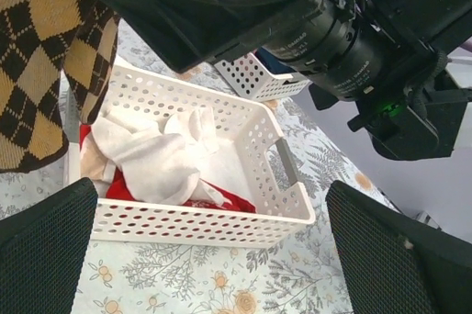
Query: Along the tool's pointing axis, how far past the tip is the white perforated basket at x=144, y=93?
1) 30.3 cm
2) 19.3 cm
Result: 1) 30.3 cm
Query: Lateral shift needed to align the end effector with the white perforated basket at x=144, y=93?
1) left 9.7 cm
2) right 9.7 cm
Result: 1) left 9.7 cm
